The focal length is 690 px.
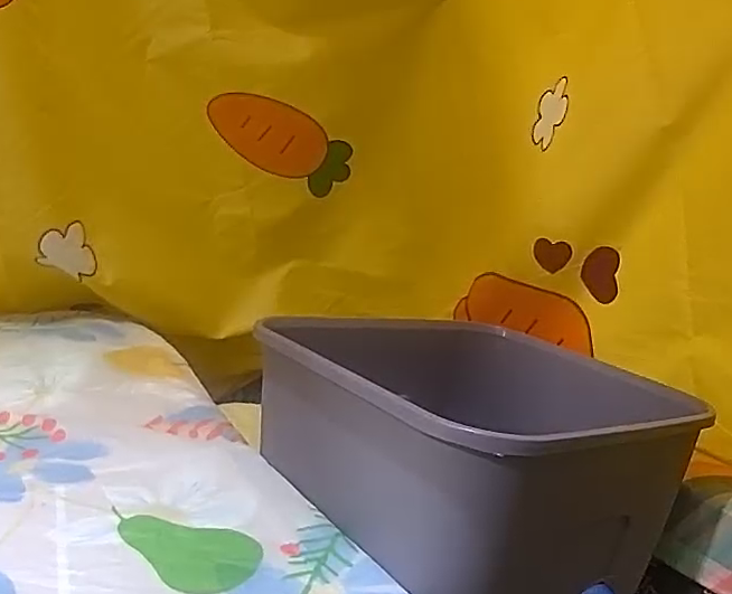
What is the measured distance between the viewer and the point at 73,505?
0.351 m

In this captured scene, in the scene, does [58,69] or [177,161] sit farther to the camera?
[177,161]

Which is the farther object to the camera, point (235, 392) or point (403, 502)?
point (235, 392)

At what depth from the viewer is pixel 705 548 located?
0.431m

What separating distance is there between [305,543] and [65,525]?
0.430 feet

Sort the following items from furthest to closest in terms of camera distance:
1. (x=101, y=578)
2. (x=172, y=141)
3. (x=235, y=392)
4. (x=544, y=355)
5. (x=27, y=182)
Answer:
(x=235, y=392), (x=172, y=141), (x=27, y=182), (x=544, y=355), (x=101, y=578)

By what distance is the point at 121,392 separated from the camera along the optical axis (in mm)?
500

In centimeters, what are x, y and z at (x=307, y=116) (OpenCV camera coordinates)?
(-6.0, -19.7, 73.3)

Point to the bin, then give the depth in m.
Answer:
(471, 499), 0.286 m

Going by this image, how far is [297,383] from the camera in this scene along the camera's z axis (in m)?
0.390

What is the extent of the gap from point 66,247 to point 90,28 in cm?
22.6

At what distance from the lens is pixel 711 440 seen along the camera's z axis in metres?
0.510

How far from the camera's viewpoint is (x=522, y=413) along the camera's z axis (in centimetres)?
53.2

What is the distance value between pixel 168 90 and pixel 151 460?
425 millimetres

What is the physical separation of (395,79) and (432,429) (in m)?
0.550

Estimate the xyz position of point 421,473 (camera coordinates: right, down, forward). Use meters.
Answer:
(0.025, 0.078, 0.301)

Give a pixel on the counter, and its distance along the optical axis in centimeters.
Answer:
(68, 566), 29.7 centimeters

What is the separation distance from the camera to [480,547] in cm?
29.0

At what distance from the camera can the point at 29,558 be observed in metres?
0.298
